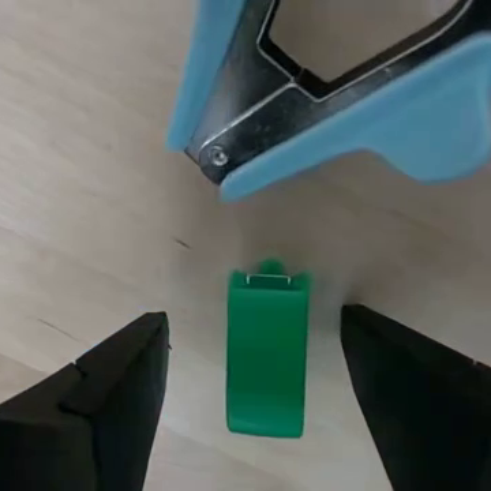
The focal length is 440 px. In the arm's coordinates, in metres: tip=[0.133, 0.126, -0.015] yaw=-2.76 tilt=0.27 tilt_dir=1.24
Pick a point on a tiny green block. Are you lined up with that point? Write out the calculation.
Tiny green block: pixel (266, 356)
Spot straight below the gripper: (256, 323)
Offset right in the picture ≈ 0.003 m
Offset up in the picture ≈ 0.007 m (measured parallel to the ground, though from here the point appears below the landing spot)
Picture right, in the arm's axes = (cos(yaw), sin(yaw)) = (cos(-2.76), sin(-2.76)) = (-0.928, -0.372)
Picture up, in the arm's axes = (-sin(yaw), cos(yaw)) = (0.372, -0.928)
Move = offset right · picture right + offset up · picture up = 0.003 · (-0.928, -0.372) + 0.007 · (0.372, -0.928) = (0.000, -0.008) m
Target = tip + move = (0.133, 0.126) + (0.000, -0.008) = (0.133, 0.118) m
Length of the move = √(0.000² + (-0.008)²) = 0.008 m
Lined up (within 0.02 m)? 0.008 < 0.02, so yes
